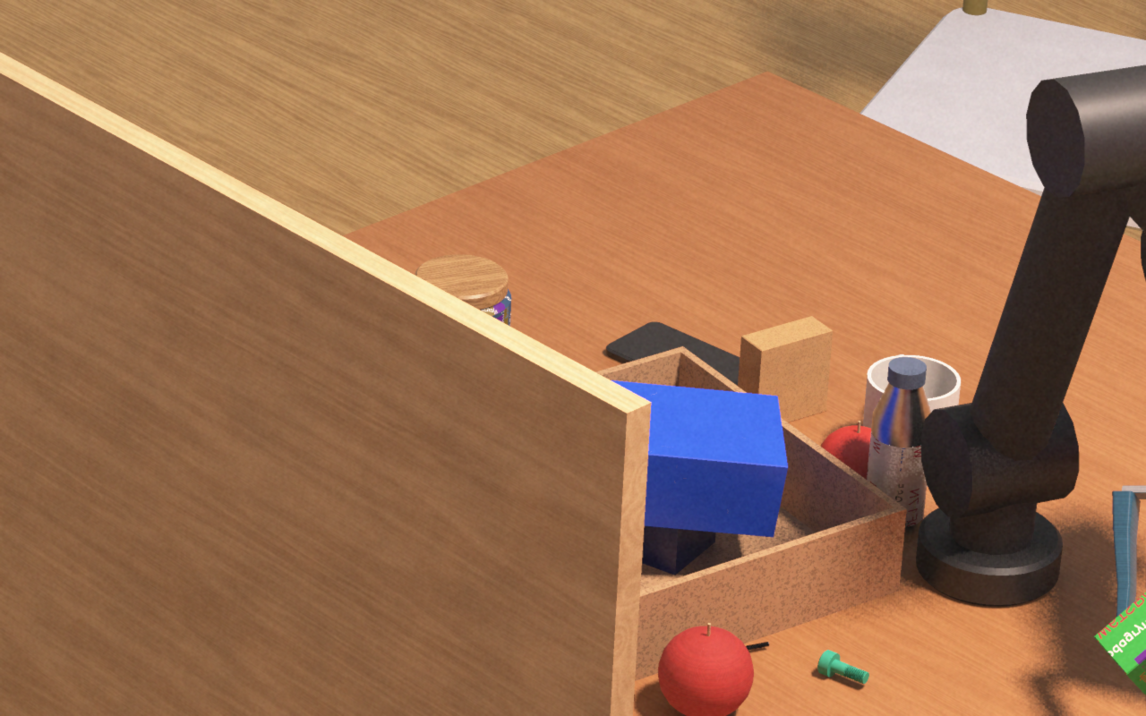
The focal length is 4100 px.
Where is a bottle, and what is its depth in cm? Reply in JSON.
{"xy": [901, 440], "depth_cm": 322.9}
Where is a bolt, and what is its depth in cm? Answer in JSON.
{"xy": [838, 667], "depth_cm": 309.2}
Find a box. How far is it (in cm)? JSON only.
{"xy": [789, 366], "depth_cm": 341.0}
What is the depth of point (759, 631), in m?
3.141
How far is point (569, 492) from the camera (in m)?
2.455
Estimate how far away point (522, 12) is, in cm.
577.9
